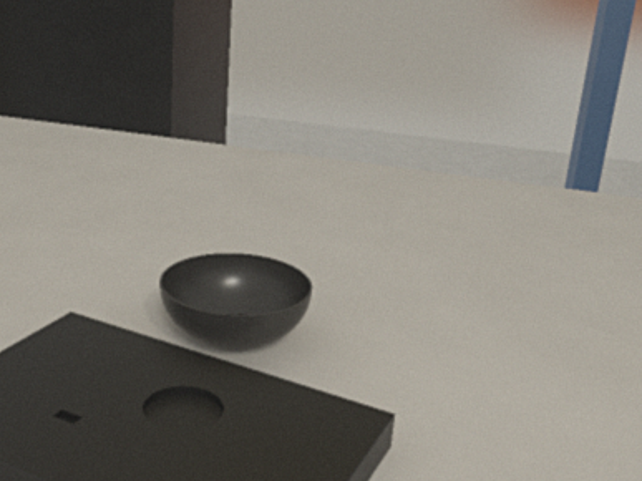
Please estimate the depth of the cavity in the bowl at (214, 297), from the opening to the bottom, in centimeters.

3.0 centimetres

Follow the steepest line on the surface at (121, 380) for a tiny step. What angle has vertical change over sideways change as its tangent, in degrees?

0°

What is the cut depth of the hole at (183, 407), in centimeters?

0.4 centimetres

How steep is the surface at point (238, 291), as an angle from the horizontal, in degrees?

49°

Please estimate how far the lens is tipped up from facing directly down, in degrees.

69°

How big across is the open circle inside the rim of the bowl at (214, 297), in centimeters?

8.0 centimetres

